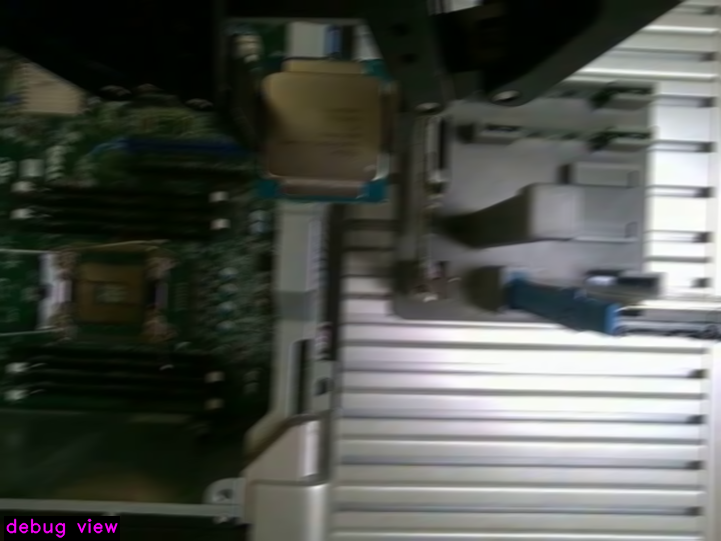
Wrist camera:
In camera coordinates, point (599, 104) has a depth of 0.369 m.
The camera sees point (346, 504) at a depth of 0.370 m.
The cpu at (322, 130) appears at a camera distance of 0.137 m.
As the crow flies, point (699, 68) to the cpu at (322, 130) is 0.417 m.
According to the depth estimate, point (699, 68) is 0.386 m from the camera.
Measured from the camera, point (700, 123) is 0.385 m away.
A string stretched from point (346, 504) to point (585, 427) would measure 0.215 m.
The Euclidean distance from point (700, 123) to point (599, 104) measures 0.099 m.
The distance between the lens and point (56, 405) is 0.344 m.
